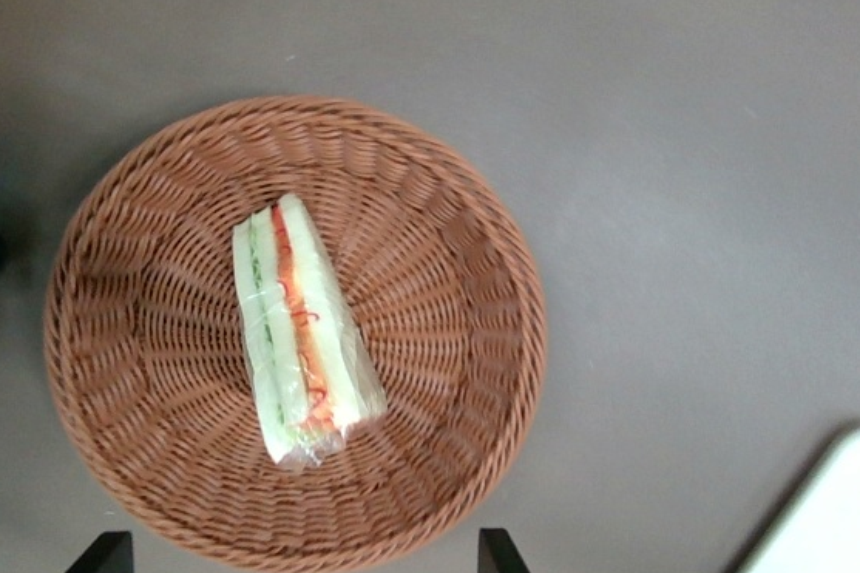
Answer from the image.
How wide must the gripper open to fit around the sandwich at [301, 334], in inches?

Probably around 2in.

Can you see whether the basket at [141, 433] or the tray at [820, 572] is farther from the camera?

The tray is the more distant one.

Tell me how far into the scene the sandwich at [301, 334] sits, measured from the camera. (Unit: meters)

Approximately 0.31m.

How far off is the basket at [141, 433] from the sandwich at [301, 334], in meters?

0.15m or so.

